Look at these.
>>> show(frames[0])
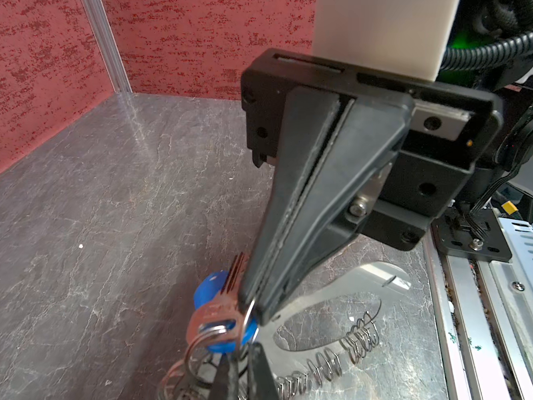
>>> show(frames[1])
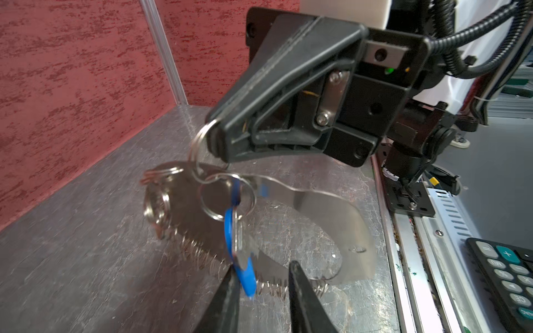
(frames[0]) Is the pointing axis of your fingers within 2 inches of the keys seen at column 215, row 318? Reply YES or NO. YES
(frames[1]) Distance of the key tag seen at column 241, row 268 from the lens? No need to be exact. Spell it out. Three inches
